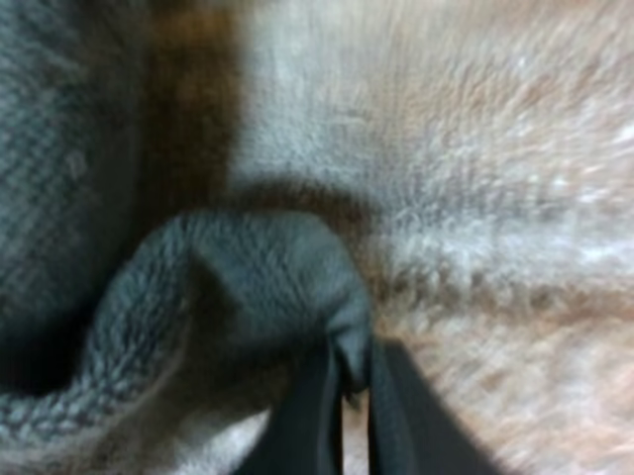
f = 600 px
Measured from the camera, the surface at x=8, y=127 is 4.5 inches away.
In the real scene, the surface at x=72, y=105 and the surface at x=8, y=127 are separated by 0.5 inches, point to point.
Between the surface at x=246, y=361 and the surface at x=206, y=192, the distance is 1.6 inches.
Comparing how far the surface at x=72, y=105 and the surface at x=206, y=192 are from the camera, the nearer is the surface at x=72, y=105.
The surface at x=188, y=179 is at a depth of 5.8 inches.
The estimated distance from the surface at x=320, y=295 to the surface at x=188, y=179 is 1.8 inches.
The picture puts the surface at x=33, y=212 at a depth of 4.6 inches.
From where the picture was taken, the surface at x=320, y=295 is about 5.1 inches away.
